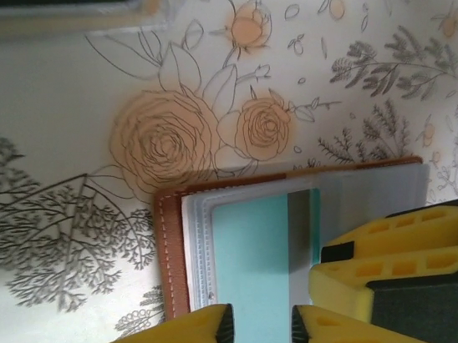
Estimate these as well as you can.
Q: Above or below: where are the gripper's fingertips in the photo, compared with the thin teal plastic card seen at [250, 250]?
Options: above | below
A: below
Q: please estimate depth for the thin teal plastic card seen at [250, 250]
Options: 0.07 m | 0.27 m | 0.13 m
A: 0.13 m
